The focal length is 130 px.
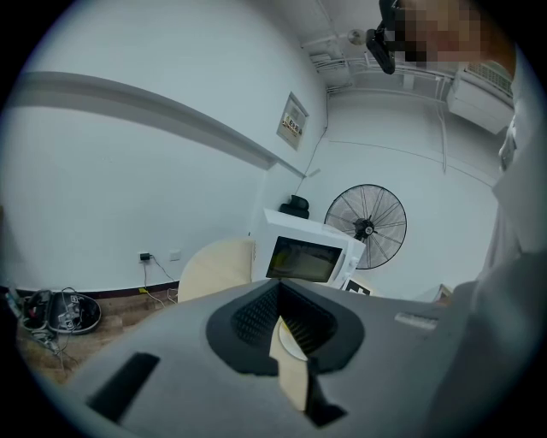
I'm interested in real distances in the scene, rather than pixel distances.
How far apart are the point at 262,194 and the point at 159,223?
3.394ft

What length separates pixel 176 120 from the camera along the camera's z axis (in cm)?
62.4

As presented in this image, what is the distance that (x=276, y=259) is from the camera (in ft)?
1.42

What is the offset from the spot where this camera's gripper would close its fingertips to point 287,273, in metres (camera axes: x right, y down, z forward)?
(0.034, 0.155, 0.344)

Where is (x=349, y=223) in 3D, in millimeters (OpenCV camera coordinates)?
(696, 63, 1136)

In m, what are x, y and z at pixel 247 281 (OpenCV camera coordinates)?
(-0.112, 0.249, 0.466)

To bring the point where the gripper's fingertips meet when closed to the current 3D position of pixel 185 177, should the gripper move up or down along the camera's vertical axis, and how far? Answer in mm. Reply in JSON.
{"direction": "up", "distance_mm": 351}

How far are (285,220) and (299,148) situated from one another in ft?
4.47

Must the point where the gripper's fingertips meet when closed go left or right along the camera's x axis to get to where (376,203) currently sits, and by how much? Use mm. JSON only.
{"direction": "right", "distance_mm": 900}

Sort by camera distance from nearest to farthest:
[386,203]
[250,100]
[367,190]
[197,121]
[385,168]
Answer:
1. [197,121]
2. [250,100]
3. [386,203]
4. [367,190]
5. [385,168]

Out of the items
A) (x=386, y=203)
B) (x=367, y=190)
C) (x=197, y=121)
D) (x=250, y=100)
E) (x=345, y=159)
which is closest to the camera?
(x=197, y=121)

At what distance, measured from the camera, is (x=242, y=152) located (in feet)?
3.69

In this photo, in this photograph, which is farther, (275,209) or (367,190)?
(275,209)

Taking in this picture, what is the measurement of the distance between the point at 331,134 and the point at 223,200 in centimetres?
181.7

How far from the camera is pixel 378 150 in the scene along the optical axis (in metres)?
1.31

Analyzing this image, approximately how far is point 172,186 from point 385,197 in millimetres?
1713

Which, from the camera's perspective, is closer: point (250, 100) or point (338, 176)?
point (250, 100)

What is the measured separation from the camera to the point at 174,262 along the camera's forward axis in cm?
94.0

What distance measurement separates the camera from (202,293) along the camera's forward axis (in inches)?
13.13

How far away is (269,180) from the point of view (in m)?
1.42

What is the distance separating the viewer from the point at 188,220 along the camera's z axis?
37.41 inches

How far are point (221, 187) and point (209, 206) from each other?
19.9 centimetres

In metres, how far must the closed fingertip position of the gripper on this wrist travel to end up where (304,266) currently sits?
0.39

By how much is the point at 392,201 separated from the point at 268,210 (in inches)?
41.18

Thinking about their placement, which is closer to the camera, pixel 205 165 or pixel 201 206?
pixel 205 165

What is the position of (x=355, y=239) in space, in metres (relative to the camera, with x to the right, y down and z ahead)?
(0.341, 0.099, 0.504)

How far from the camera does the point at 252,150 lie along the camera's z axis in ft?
3.90
